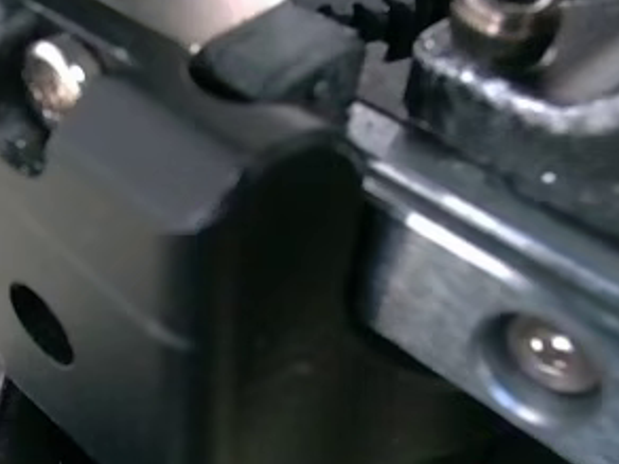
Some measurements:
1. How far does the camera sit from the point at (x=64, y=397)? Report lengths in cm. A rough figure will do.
5cm
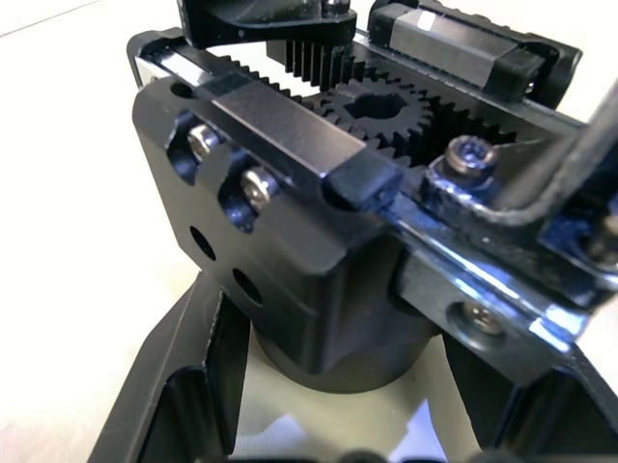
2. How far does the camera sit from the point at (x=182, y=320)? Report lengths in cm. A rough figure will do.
7cm
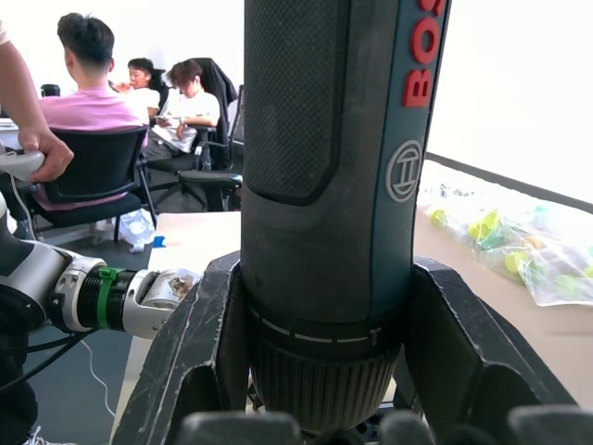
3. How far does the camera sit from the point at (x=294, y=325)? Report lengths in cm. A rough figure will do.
7cm
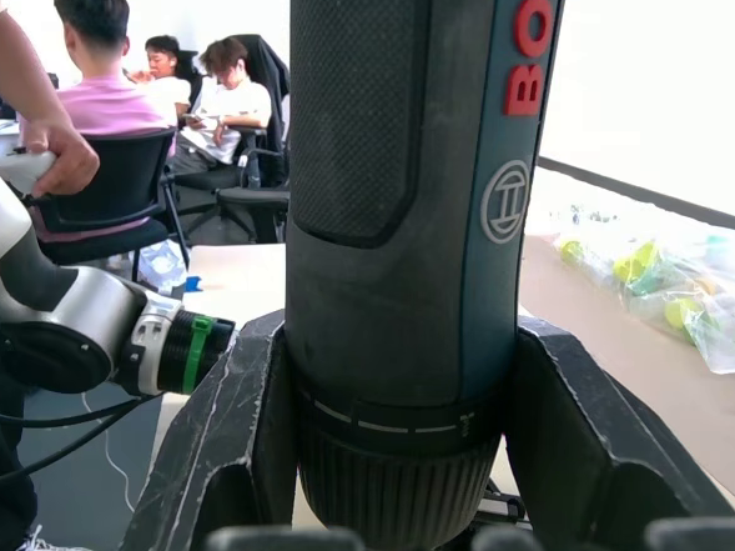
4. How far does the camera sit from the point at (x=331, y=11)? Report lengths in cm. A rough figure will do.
6cm
